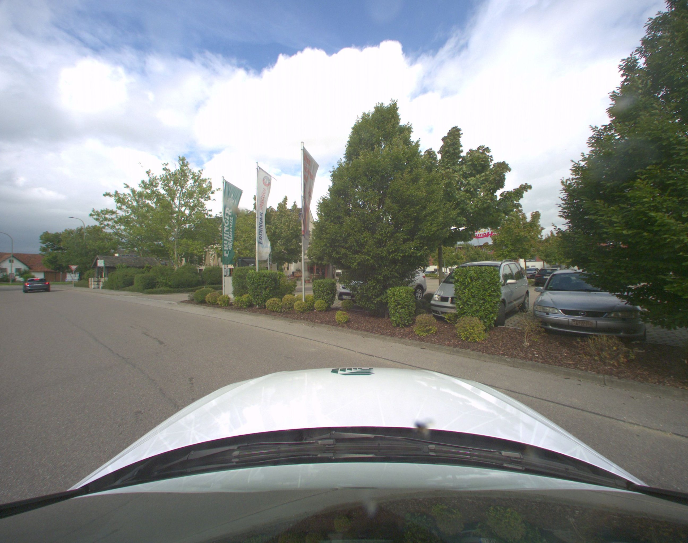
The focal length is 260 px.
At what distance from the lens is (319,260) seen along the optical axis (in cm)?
3407

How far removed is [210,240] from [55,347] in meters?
27.2

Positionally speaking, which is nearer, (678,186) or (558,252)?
(678,186)

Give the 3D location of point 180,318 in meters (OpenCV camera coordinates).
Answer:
(-6.31, 1.79, 9.63)

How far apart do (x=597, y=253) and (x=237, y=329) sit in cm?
841

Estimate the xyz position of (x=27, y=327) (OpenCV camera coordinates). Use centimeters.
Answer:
(-1057, 188, 847)

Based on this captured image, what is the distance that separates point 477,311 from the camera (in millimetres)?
5551

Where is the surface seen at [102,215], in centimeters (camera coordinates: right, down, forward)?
(-3258, -708, 3403)

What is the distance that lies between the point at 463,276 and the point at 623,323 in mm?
2724

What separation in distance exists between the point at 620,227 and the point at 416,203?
3.57 m

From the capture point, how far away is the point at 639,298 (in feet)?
13.8

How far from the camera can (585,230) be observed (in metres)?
4.03

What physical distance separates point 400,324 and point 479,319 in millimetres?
1719

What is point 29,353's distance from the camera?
215 inches

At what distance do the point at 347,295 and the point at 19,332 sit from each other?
10.1m

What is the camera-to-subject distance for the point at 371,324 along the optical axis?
6.71 metres

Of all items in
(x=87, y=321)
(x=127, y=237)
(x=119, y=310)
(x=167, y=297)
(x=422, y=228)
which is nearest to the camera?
(x=422, y=228)

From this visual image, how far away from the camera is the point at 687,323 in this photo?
324 cm

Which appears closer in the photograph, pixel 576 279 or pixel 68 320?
pixel 576 279

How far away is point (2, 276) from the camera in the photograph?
63.7 m

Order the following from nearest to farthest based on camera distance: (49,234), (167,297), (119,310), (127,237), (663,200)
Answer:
(663,200) → (119,310) → (167,297) → (127,237) → (49,234)

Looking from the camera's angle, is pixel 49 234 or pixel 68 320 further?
pixel 49 234

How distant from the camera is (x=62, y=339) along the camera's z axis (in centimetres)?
667
